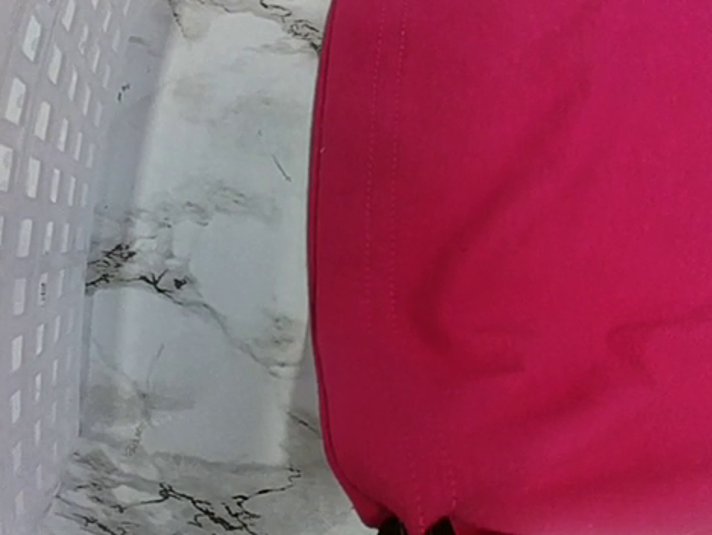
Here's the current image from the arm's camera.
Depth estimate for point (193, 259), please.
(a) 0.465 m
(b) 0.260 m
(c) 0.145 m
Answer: (c)
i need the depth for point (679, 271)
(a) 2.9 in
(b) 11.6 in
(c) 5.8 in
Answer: (c)
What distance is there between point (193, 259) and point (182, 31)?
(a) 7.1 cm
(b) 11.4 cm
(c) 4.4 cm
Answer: (a)
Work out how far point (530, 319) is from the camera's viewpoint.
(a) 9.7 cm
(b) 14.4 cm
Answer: (b)
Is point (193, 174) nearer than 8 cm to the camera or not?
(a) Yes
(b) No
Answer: (b)
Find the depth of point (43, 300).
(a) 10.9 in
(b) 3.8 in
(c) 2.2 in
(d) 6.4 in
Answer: (b)
